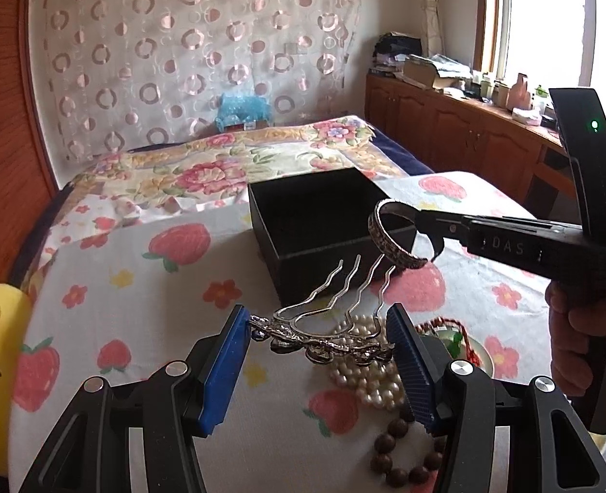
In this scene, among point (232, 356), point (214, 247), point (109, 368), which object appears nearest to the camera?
point (232, 356)

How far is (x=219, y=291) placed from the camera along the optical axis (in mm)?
267

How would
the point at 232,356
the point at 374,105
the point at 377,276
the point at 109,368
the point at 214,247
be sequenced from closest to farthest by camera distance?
the point at 232,356
the point at 109,368
the point at 377,276
the point at 214,247
the point at 374,105

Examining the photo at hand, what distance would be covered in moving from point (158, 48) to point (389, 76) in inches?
64.06

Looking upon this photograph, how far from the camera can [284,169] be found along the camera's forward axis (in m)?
1.090

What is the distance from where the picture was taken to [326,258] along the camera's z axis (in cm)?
23.0

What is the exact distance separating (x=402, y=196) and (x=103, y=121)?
2075mm

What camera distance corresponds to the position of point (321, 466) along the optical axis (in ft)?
0.490

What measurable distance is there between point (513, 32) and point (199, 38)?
2089mm

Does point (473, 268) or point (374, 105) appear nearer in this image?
point (473, 268)

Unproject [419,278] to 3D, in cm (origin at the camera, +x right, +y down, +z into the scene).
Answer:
(11.4, 3.2, 27.5)

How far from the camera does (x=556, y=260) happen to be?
0.325 ft

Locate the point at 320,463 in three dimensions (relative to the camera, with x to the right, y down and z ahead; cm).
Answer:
(0.9, 13.6, 15.1)

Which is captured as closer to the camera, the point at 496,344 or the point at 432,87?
the point at 496,344

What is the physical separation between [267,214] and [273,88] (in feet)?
6.305

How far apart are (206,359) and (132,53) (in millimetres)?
2117

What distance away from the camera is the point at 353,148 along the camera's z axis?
49.50 inches

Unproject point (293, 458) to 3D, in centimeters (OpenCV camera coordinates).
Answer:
(-0.8, 13.4, 15.4)

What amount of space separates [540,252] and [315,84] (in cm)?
217.9

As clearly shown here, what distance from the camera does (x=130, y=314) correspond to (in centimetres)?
24.1

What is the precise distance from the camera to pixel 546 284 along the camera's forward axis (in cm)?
25.4

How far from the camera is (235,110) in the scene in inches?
73.81

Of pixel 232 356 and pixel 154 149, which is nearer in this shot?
pixel 232 356
